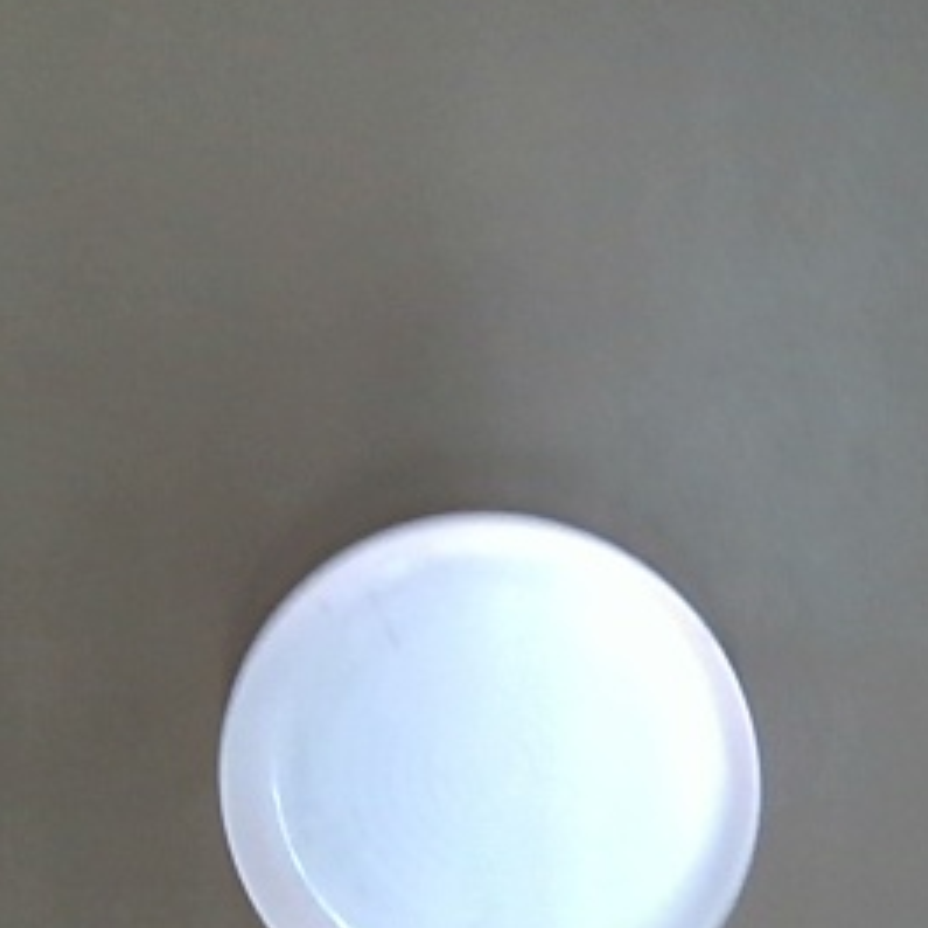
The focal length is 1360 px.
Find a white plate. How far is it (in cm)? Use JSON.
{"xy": [488, 744], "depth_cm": 48.2}
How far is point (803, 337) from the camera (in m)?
0.466
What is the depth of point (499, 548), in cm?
46.7
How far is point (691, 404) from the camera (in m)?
0.471
